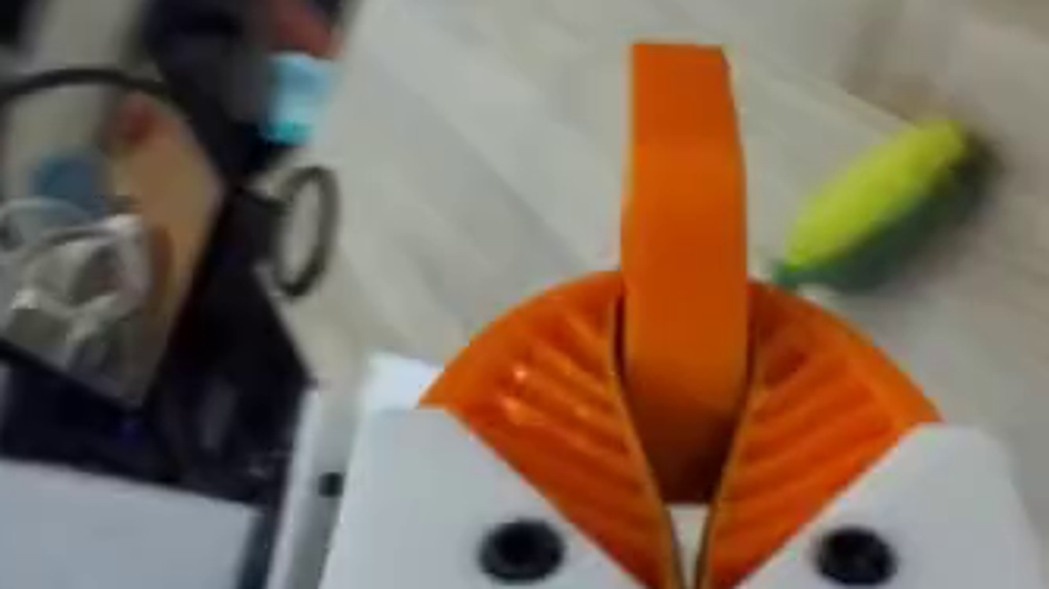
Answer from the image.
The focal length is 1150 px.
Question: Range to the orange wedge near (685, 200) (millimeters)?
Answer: about 153 millimeters

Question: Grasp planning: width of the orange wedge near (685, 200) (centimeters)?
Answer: about 1.7 centimeters

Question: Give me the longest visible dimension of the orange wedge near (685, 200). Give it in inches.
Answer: about 2.7 inches

